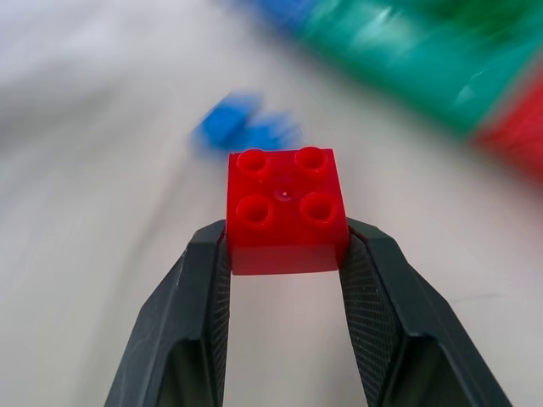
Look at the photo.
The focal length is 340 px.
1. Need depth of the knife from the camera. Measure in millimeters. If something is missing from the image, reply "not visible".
not visible
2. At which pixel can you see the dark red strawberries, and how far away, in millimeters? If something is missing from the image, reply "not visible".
not visible
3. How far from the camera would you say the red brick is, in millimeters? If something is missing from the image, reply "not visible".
~86 millimeters
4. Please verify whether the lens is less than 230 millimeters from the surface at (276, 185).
yes
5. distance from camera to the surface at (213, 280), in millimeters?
~66 millimeters
